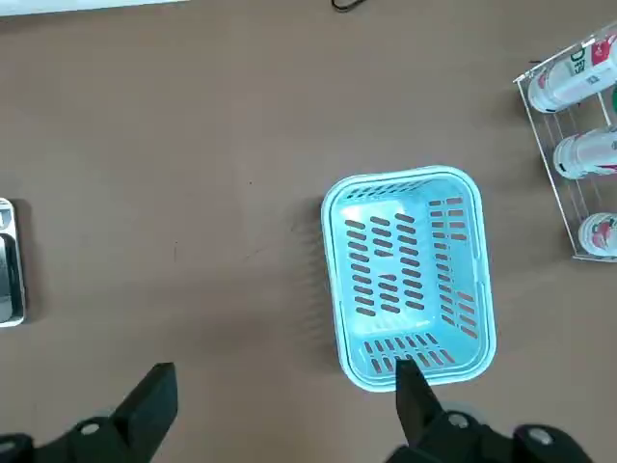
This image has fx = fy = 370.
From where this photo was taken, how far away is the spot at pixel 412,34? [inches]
23.6 in
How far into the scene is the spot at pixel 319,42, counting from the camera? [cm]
59.8 cm
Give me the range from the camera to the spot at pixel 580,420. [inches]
24.6 in
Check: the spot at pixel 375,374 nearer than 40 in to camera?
Yes
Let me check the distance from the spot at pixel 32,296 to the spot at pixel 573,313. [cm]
89.4 cm
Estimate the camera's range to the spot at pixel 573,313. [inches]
24.4 in
